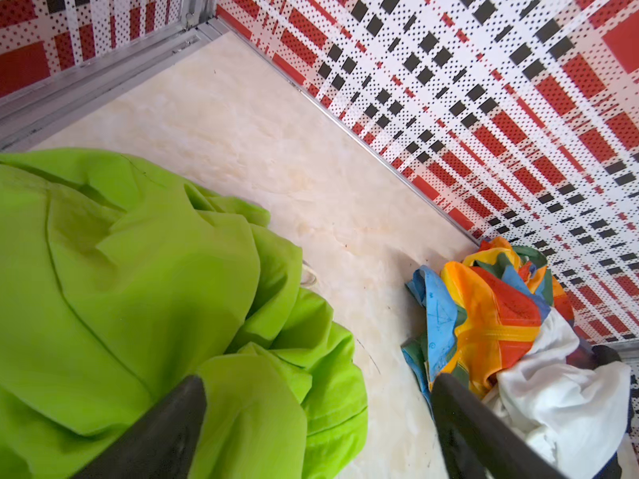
Operator: Depth reading at point (389, 143)?
Robot: 555 millimeters or so.
Operator: How far away does point (579, 369) sit from the point where this was shot?
Robot: The camera is 355 millimeters from point (579, 369).
Operator: From this vantage point, how far off is point (553, 98)?
Robot: Roughly 413 millimeters.
Operator: If I'm looking through this camera, how far away is point (288, 118)?
Robot: 429 millimeters or so.
Operator: Give an estimate of the distance between point (579, 369) and point (553, 98).
Robot: I get 368 millimeters.
